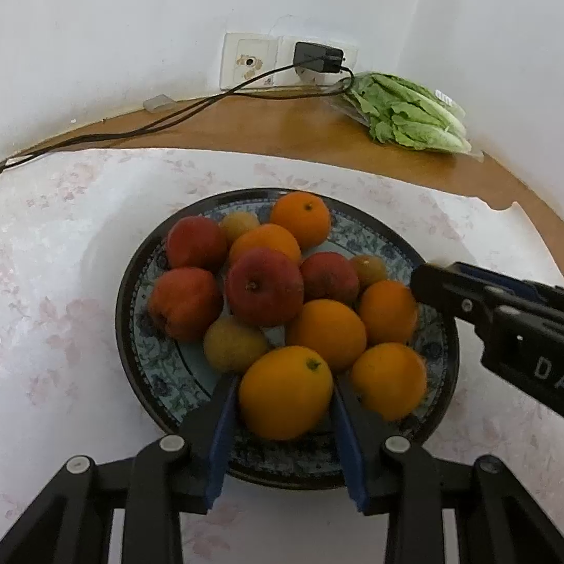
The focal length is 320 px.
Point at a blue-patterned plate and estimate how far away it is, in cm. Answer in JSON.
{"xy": [169, 374], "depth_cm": 12.8}
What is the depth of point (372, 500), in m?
0.064
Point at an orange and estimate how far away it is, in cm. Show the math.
Pixel: (325, 325)
Edges: (298, 314), (363, 351)
Size in the image = √((363 − 298)² + (351 − 314)²) = 75 px
Actual size ≈ 3.1 cm
Distance = focal length × actual size ÷ size in the image = 320 × 3.1 ÷ 75 = 13.2 cm
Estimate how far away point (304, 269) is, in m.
0.152
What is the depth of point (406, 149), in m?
0.363
